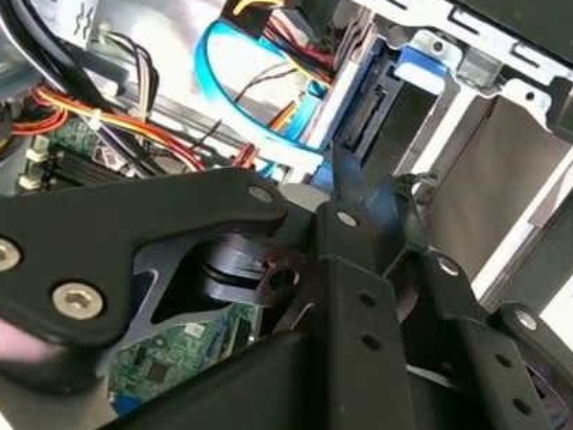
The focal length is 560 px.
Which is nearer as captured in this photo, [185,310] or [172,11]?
[185,310]

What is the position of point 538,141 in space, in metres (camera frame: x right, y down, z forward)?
(0.112, -0.033, 0.241)

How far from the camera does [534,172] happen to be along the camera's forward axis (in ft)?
0.78

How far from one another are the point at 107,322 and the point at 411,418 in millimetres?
40

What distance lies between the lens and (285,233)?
0.12m

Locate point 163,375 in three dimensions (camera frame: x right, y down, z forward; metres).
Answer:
(-0.097, 0.128, 0.446)

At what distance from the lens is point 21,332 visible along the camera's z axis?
6.6cm

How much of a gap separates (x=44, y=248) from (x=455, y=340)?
6.7 centimetres

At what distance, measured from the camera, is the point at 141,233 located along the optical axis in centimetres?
8.8

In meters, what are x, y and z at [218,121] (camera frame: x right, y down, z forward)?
(-0.044, -0.060, 0.366)

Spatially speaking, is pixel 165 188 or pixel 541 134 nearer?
pixel 165 188

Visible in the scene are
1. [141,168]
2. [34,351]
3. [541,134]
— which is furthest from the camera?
[141,168]

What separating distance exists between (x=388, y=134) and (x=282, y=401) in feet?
0.47

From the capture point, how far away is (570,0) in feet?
0.51

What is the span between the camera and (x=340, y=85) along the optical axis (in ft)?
0.66

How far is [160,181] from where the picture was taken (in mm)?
103

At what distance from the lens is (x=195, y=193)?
0.10 m

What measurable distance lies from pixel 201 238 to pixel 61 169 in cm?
30.4

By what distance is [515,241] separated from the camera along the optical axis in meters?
0.20

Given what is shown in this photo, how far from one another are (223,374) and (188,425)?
1.1 centimetres

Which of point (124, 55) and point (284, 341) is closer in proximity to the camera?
point (284, 341)

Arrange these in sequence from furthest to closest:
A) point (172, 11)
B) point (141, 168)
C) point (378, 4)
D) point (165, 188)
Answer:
point (172, 11), point (141, 168), point (378, 4), point (165, 188)

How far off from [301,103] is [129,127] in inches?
3.22
